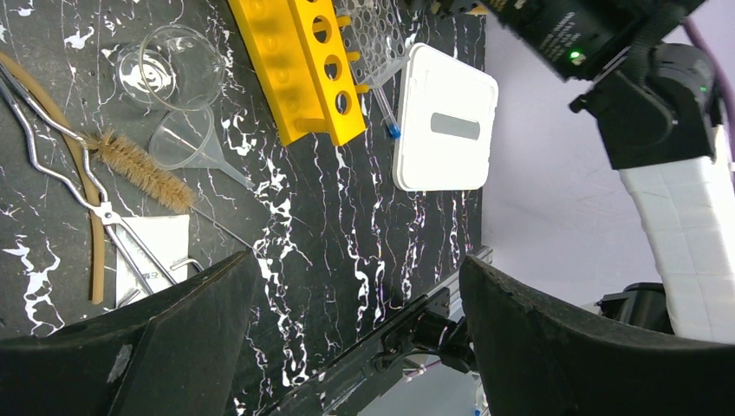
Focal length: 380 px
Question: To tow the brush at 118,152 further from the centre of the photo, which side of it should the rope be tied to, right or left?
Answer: left

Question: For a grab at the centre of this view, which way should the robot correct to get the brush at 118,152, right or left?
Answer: left

